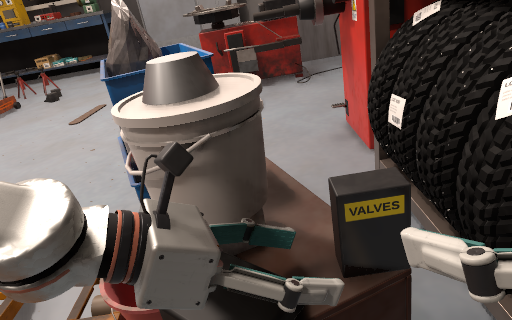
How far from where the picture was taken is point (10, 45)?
6.246m

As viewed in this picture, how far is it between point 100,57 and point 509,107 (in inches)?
248.66

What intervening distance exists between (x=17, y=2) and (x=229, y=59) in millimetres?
4517

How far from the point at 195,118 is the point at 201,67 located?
0.358 ft

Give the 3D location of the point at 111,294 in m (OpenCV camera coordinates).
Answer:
(-0.356, 0.331, 0.922)

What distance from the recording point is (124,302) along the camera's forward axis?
97.7 centimetres

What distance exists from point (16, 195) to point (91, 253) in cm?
7.3

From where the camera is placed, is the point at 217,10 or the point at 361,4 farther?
the point at 217,10

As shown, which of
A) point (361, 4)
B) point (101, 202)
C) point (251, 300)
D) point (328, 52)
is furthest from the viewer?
point (328, 52)

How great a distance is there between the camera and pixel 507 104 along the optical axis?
0.639 m

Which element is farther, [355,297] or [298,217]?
[298,217]

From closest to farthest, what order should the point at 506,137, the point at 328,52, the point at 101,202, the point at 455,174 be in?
the point at 506,137 < the point at 455,174 < the point at 101,202 < the point at 328,52

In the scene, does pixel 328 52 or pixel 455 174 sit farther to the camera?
pixel 328 52

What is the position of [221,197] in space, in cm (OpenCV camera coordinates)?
(-4.6, 5.0, 49.5)

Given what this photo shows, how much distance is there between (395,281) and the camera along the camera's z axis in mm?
492

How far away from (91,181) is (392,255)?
1864 mm

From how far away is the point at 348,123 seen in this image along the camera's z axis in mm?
2131

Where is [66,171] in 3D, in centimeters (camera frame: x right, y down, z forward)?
(-112.1, 6.8, 221.3)

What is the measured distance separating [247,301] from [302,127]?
1.832 metres

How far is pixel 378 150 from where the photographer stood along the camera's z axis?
1398 millimetres

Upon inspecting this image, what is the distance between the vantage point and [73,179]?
2.083 m

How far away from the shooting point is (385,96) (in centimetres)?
112.1

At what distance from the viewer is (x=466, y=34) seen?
2.835 ft
